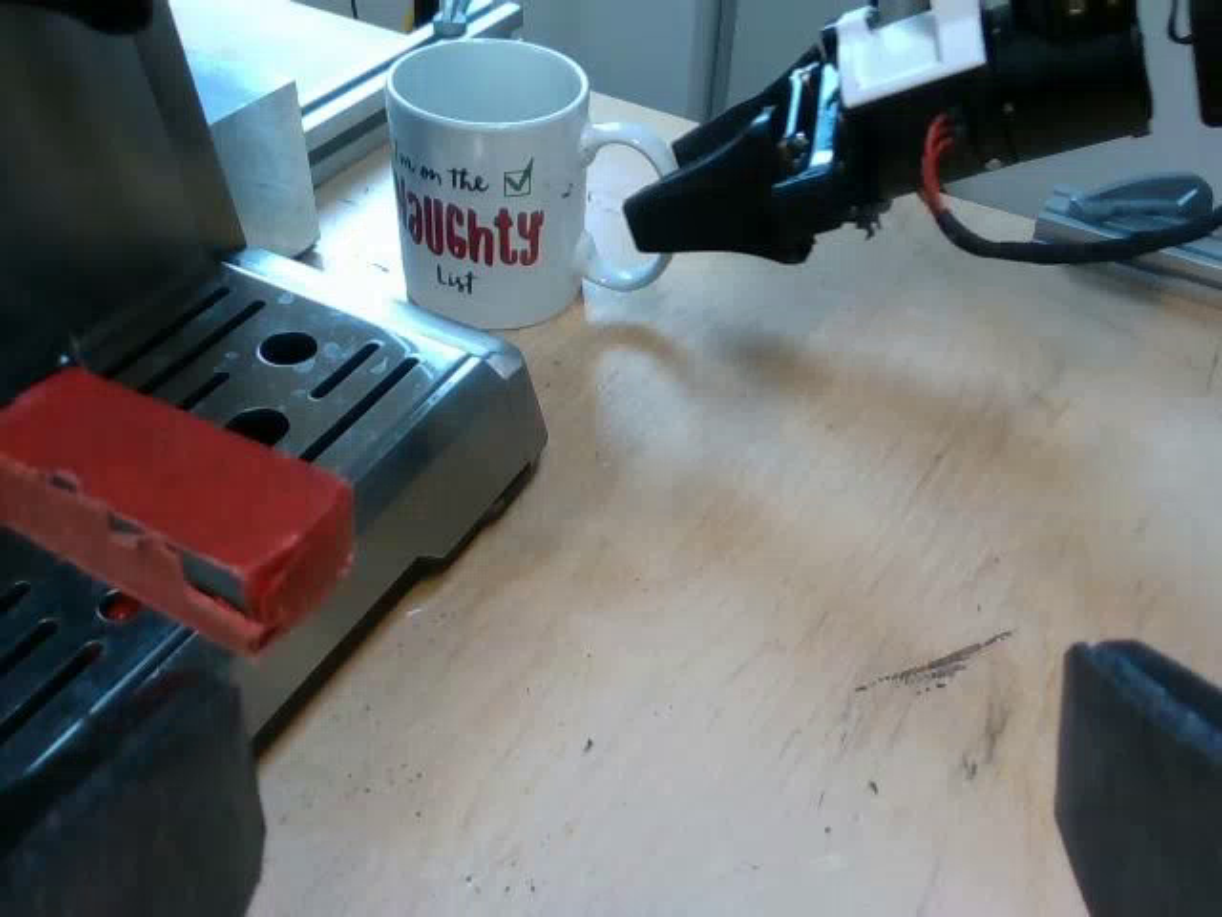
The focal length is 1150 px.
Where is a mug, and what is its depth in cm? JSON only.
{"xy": [489, 182], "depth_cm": 45.2}
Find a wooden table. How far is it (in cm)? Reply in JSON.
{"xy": [802, 572], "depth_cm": 40.7}
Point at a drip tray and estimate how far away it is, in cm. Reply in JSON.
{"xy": [382, 373], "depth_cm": 38.3}
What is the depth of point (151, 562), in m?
0.140
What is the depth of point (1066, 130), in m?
0.373
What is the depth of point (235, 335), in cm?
39.5
